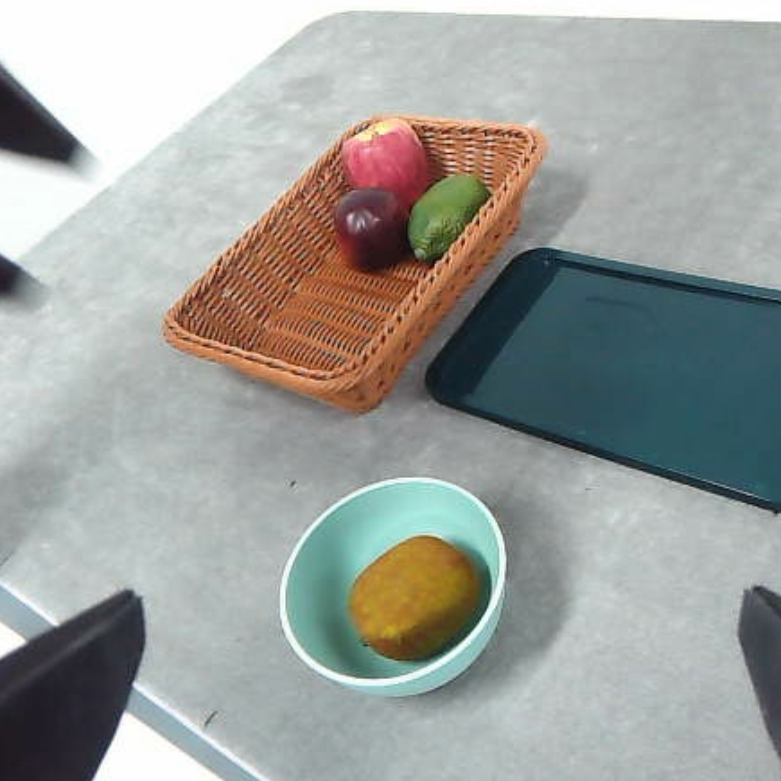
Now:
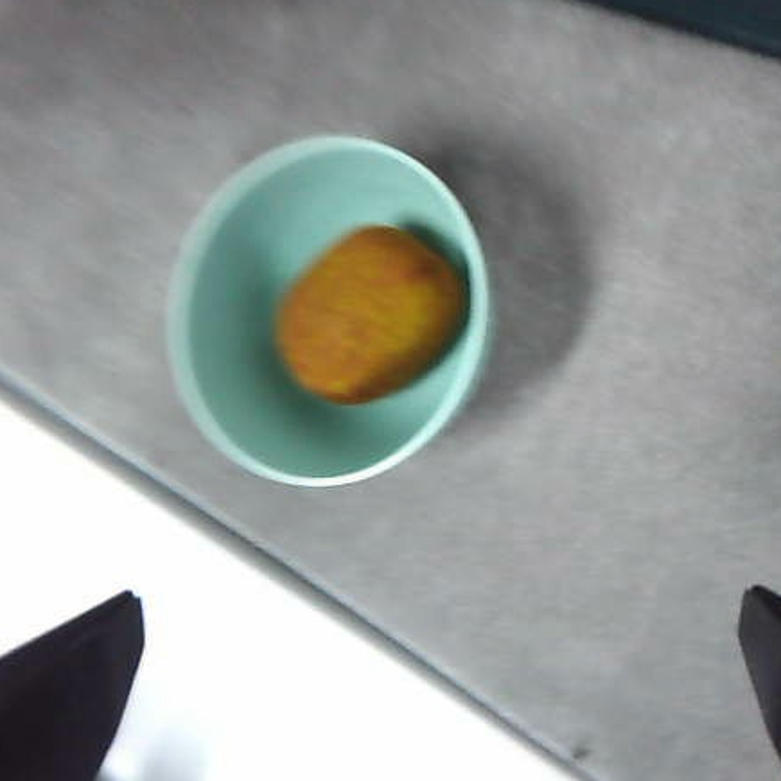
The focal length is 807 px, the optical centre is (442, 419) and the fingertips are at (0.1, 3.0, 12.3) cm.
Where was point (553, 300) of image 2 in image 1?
[540, 606]
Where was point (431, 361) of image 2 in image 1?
[456, 632]
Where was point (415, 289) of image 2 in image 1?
[456, 571]
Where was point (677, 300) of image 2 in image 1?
[625, 610]
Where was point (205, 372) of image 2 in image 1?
[293, 616]
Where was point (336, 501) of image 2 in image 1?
[359, 750]
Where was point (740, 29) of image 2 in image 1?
[654, 463]
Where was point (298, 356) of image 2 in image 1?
[365, 608]
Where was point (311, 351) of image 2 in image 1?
[376, 603]
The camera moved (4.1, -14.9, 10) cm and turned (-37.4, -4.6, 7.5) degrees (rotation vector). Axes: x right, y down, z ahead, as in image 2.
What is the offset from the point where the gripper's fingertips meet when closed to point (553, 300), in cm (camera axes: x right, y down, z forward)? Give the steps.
In image 1: (540, 606)
Lens distortion: small
With the camera's turn undone = (540, 606) rotated by (37.4, 4.6, -7.5) degrees = (607, 32)
Disparity in y = 32 - 300 = -268 px
Pixels from centre = 32 - 419 = -387 px
Depth = (focal length · move down - pixels from centre · move ahead) / disparity = (807 · (-14.9) - (-387) · 10) / (-268) = (-12024.3 - (-3870)) / (-268) = -8154.3 / (-268) = 30.4 cm
Right of the camera = (x - centre x) · depth / focal length = (553 - 442) · 30.4 / 807 = 4.2 cm
Down from the camera = (y - centre y) · depth / focal length = (300 - 419) · 30.4 / 807 = -4.5 cm
From the fingertips = (right, down, depth) - fingertips = (4.2, -4.5, 30.4) - (0.1, 3.0, 12.3) = (4.1, -7.5, 18.1) cm
Between the fingers? no
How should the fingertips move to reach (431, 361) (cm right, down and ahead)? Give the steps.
In image 1: (456, 632)
Lens distortion: small
With the camera's turn undone = (456, 632) rotated by (37.4, 4.6, -7.5) degrees = (518, 75)
Disparity in y = 75 - 361 = -286 px
Pixels from centre = 75 - 419 = -344 px
Depth = (focal length · move down - pixels from centre · move ahead) / disparity = (807 · (-14.9) - (-344) · 10) / (-286) = (-12024.3 - (-3440)) / (-286) = -8584.3 / (-286) = 30.0 cm
Right of the camera = (x - centre x) · depth / focal length = (431 - 442) · 30.0 / 807 = -0.4 cm
Down from the camera = (y - centre y) · depth / focal length = (361 - 419) · 30.0 / 807 = -2.2 cm
From the fingertips = (right, down, depth) - fingertips = (-0.4, -2.2, 30.0) - (0.1, 3.0, 12.3) = (-0.5, -5.2, 17.7) cm
Between the fingers? no
